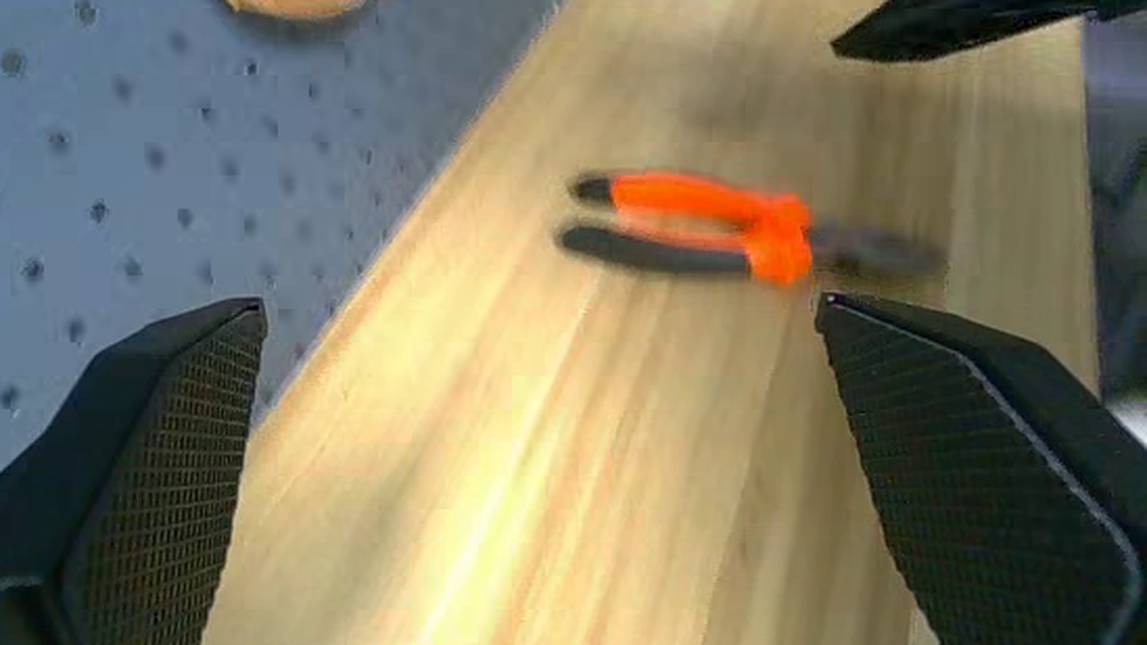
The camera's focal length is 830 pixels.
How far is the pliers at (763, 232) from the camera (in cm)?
34.7
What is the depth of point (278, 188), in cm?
28.8
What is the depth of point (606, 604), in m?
0.262
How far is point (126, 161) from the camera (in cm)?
22.3
